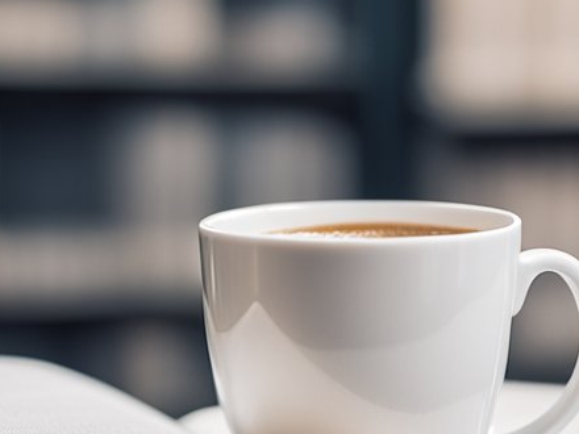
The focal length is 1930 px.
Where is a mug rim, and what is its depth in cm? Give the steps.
Pixel: (366, 204)
Endpoints: (199, 224), (519, 220)
Size in pixels = sqrt((519 - 199)**2 + (224 - 220)**2) = 320 px
Real size ~ 8.9 cm
Depth = focal length * real size / size in pixels = 1930 * 8.9 / 320 = 53.7 cm
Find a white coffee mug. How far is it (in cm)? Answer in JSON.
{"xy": [382, 338], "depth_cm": 49.3}
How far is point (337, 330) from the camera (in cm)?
49.2
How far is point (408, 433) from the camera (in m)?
0.502
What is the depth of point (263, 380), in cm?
50.4
